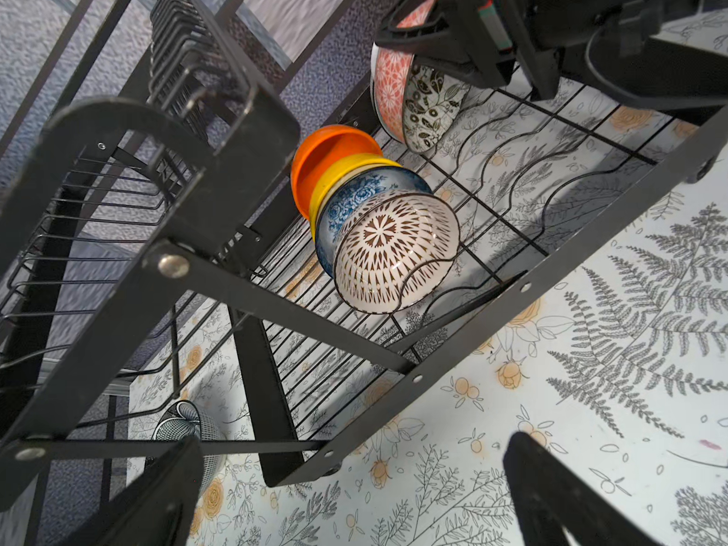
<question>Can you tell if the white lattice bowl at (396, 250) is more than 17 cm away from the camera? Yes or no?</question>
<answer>Yes</answer>
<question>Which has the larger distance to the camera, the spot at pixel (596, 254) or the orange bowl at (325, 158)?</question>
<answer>The orange bowl at (325, 158)</answer>
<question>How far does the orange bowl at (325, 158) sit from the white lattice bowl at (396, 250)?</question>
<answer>Roughly 11.2 cm</answer>
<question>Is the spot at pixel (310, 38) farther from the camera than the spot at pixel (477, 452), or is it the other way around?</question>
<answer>The spot at pixel (310, 38)</answer>
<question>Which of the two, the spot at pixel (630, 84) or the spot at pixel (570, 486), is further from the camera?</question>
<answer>The spot at pixel (630, 84)</answer>
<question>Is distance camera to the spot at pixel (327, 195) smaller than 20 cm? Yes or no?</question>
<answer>No</answer>
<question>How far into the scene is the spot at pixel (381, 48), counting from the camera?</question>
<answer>Roughly 20.1 cm</answer>
